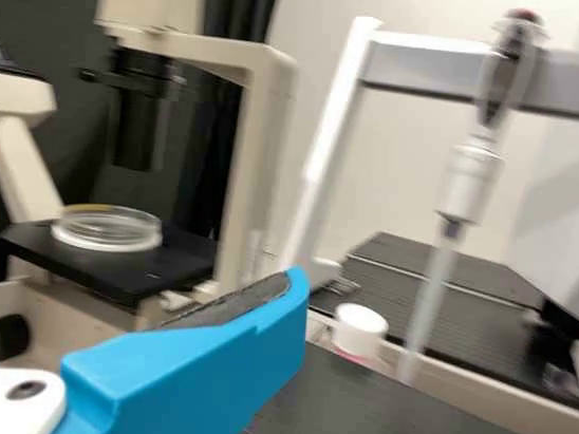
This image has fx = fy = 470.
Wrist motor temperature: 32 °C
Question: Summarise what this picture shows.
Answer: A blurry view past a blue gripper finger shows a lab-like bench with a clear round dish on a black stage, a small white container and an upright pipette-like tool in front of a pale frame.

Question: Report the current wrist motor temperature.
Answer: The wrist motor temperature is 32 °C.

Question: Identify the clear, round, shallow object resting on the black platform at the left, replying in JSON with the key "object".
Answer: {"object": "petri dish"}

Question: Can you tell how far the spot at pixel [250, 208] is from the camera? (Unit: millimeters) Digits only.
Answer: 390

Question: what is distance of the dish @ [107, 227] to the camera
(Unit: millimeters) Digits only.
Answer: 481

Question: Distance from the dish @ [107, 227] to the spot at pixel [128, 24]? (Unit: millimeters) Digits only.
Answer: 193

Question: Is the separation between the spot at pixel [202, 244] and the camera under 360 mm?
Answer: no

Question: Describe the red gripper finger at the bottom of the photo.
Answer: The gripper finger is bright blue, not red, with a dark strip along its inner edge.

